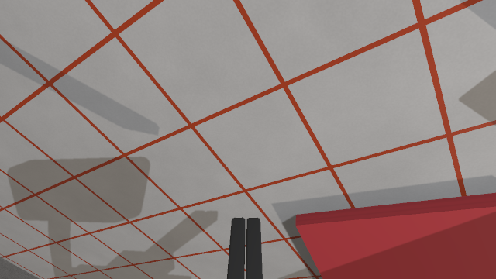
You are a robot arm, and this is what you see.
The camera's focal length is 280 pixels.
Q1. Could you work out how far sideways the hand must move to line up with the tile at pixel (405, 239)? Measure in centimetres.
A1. 8.9 to the right

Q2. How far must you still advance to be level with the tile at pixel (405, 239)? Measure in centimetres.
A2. 1.0

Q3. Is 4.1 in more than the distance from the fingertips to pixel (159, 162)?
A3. Yes.

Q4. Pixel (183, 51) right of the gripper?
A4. No.

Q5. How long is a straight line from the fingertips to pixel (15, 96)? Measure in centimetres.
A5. 14.1

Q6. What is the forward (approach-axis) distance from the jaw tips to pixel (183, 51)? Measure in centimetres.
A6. 2.2

